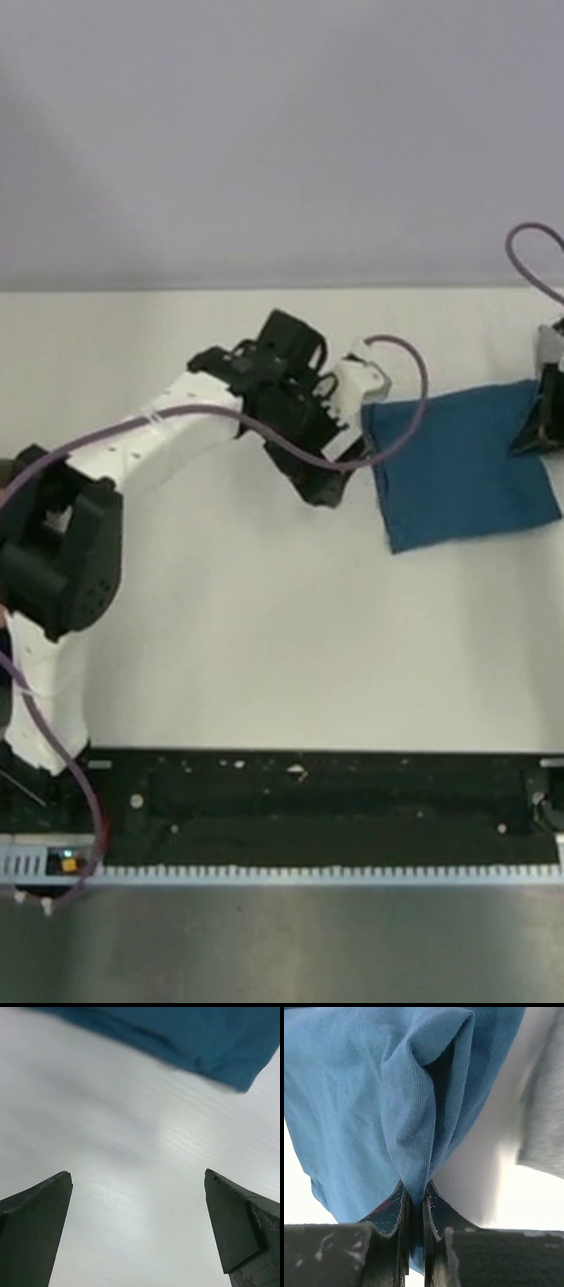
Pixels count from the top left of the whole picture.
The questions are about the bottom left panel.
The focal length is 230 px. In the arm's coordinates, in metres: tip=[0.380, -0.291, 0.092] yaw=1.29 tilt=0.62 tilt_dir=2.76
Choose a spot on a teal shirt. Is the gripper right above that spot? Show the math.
Teal shirt: at (196, 1036)
Where the gripper would land: (132, 1148)
Gap right in the picture ≈ 0.054 m
Gap up in the picture ≈ 0.098 m
Picture right, in the arm's axes = (cos(yaw), sin(yaw)) = (cos(1.29), sin(1.29)) = (0.277, 0.961)
Picture up, in the arm's axes = (-sin(yaw), cos(yaw)) = (-0.961, 0.277)
Move = gap right * picture right + gap up * picture up = 0.054 * (0.277, 0.961) + 0.098 * (-0.961, 0.277) = (-0.079, 0.079) m
Target = tip + move = (0.380, -0.291) + (-0.079, 0.079) = (0.301, -0.212) m
Distance to move = sqrt((-0.079)^2 + 0.079^2) = 0.112 m
Lined up (within 0.02 m)? 0.112 >= 0.02, so no
